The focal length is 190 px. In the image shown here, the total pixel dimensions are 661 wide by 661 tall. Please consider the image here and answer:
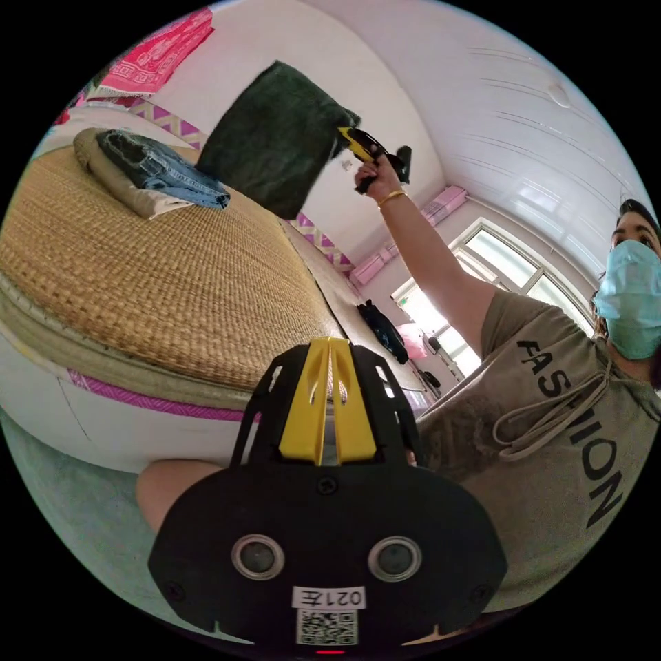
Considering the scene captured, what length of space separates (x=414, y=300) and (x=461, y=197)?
2080 mm

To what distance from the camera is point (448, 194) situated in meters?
2.39

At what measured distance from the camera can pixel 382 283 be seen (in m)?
2.87

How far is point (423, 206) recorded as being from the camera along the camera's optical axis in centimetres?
270.7

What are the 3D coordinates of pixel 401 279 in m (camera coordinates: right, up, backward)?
(1.018, 0.834, -2.714)

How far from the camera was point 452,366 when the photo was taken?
6.692ft

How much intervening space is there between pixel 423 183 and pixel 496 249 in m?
1.57

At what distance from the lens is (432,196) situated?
102.21 inches

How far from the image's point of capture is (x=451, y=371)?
2018 millimetres

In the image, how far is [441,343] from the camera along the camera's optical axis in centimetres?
229.3

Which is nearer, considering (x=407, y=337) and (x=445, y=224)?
(x=407, y=337)

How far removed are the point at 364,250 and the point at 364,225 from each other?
43.8cm

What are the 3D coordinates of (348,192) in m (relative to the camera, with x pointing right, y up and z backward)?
(0.224, 1.977, -2.248)

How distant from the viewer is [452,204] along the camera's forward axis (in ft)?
7.84

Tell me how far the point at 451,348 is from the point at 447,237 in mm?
1697
